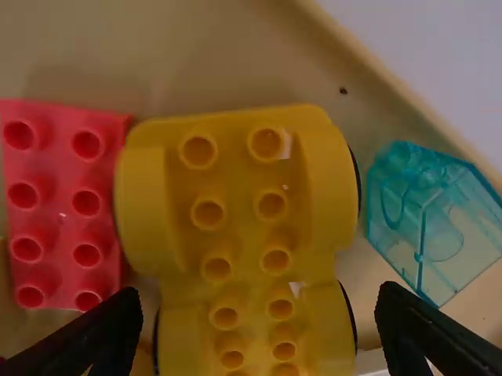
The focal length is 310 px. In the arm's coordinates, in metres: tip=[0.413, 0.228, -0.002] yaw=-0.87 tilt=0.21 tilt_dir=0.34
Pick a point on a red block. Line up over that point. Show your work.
Red block: pixel (61, 149)
Spot straight below the gripper: (259, 301)
Offset right in the picture ≈ -0.054 m
Offset up in the picture ≈ 0.048 m
Picture right, in the arm's axes = (cos(yaw), sin(yaw)) = (cos(-0.87), sin(-0.87)) = (0.645, -0.764)
Picture up, in the arm's axes = (-sin(yaw), cos(yaw)) = (0.764, 0.645)
Move = offset right · picture right + offset up · picture up = -0.054 · (0.645, -0.764) + 0.048 · (0.764, 0.645) = (0.002, 0.072) m
New position = tip + move = (0.413, 0.228) + (0.002, 0.072) = (0.415, 0.300) m
Distance to move = √(0.002² + 0.072²) = 0.072 m
Lined up already (within 0.02 m)? 0.072 ≥ 0.02, so no
